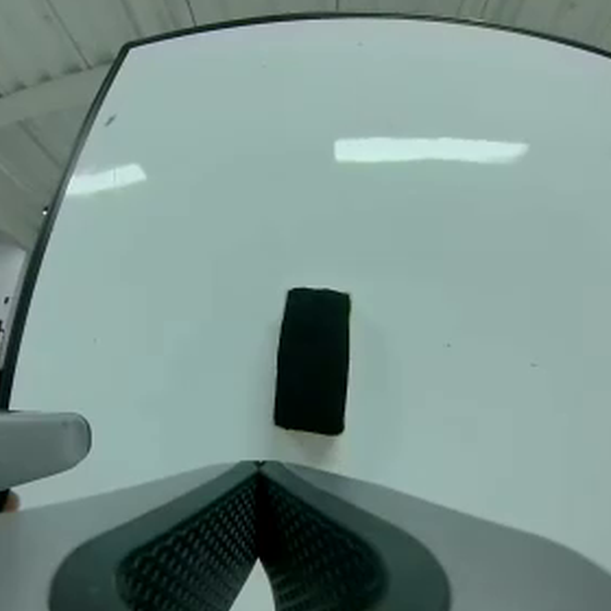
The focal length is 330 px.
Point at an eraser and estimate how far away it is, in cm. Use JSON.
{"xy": [313, 358], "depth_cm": 23.9}
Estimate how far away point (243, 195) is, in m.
0.321
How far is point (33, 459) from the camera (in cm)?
11.0
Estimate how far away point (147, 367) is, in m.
0.289
